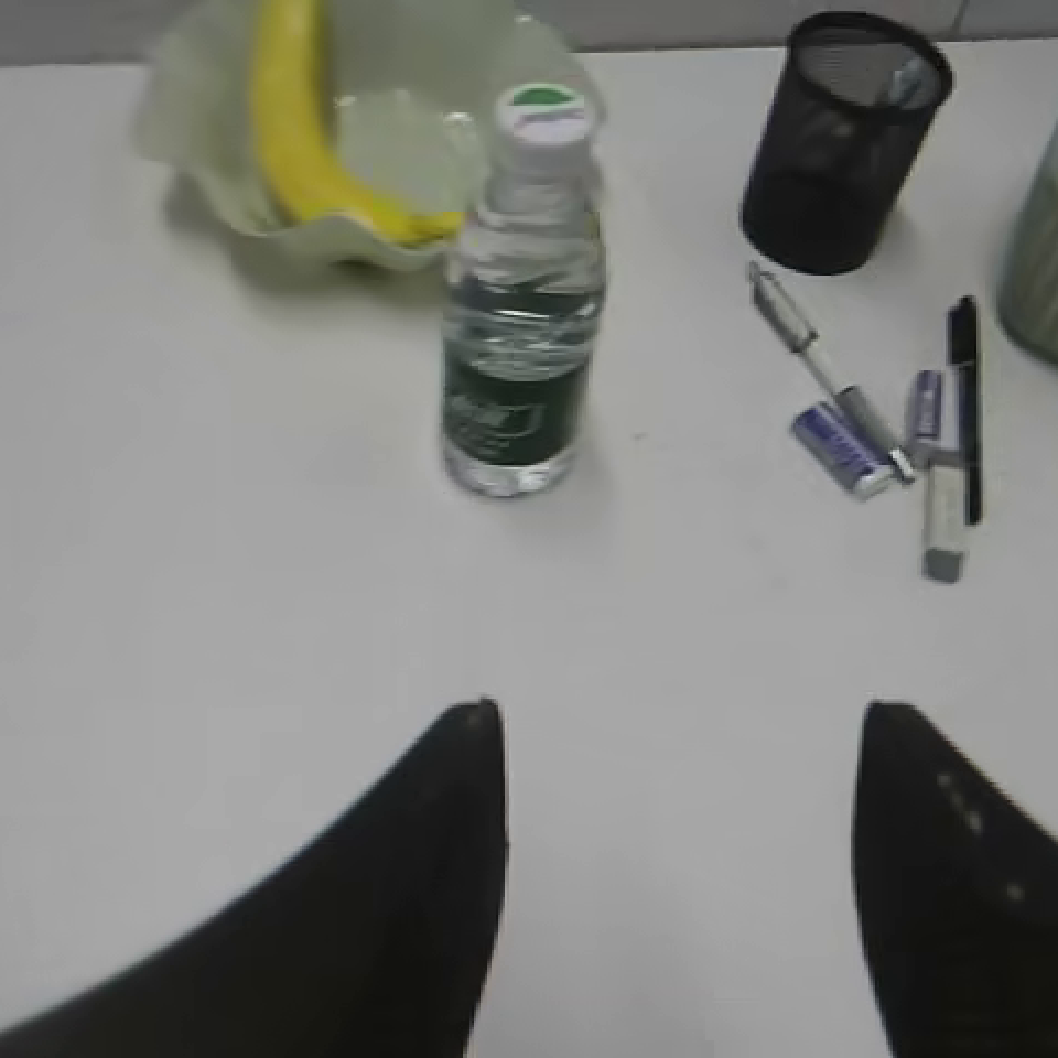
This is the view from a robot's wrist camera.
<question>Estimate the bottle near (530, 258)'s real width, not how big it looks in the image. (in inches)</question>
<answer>Just about 2.1 in.</answer>
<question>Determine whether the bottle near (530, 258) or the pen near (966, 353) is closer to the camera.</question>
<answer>The bottle, it seems.</answer>
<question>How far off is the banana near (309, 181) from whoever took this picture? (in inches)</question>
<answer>Close to 19.5 in.</answer>
